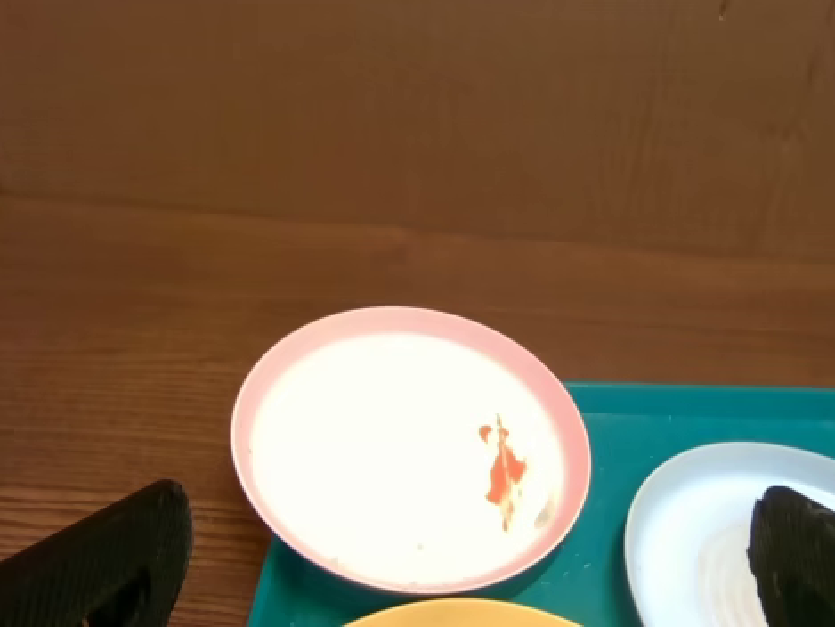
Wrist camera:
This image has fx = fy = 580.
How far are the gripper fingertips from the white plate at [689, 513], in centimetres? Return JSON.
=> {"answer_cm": 24.0}
